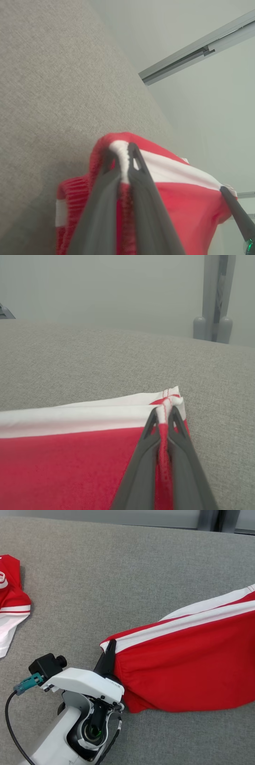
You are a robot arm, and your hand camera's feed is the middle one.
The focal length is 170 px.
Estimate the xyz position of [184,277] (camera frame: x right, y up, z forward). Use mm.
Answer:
(148, 278, 456)

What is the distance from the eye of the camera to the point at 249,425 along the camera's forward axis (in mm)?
142

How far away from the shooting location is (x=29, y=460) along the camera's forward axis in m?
0.167

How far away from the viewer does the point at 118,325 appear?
2.244 feet

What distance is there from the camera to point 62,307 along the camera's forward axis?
0.762m

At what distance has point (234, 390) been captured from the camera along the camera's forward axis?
17.2 cm

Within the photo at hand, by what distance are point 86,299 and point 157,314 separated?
0.270 metres

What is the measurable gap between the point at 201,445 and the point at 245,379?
101mm

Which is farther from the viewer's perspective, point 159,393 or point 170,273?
point 170,273

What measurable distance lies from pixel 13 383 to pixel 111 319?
0.488 metres

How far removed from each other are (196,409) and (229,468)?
0.207 feet

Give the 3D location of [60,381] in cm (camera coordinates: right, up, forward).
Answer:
(-8.5, 0.0, 24.8)

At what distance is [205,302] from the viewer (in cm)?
47.1

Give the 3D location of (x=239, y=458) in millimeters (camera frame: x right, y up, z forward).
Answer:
(93, -64, 126)

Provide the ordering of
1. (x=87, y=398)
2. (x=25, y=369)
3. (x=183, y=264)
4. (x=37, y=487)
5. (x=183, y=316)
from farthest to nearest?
(x=183, y=316) > (x=183, y=264) > (x=25, y=369) > (x=87, y=398) > (x=37, y=487)

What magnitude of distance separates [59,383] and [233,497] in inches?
8.99

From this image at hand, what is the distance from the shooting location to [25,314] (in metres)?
0.912

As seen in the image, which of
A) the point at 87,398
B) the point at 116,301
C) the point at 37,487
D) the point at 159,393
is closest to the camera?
the point at 37,487

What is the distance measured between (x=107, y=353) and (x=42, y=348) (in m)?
0.124

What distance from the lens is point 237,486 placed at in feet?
0.372

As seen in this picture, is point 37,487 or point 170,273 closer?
point 37,487

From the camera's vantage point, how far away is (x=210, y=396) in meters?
0.174

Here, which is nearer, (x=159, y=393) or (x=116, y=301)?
(x=159, y=393)
